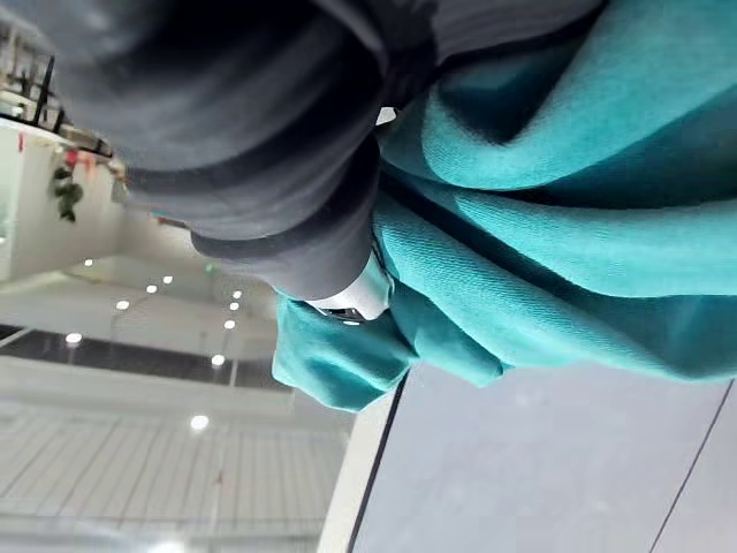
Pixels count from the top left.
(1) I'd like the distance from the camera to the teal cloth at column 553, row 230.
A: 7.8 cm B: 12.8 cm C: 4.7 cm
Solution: A
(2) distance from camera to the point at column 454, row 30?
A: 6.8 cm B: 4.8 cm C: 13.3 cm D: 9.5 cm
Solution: A
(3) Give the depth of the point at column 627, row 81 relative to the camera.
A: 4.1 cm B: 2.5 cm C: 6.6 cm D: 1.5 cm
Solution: C
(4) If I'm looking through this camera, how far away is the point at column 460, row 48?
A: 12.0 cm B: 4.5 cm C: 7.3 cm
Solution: C
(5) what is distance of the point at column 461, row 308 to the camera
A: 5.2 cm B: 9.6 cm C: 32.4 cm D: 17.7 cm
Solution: B
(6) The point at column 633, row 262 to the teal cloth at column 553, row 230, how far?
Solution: 2.0 cm
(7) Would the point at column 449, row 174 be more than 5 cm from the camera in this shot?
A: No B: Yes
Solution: B
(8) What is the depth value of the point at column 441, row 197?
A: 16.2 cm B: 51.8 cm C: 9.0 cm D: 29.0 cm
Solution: C
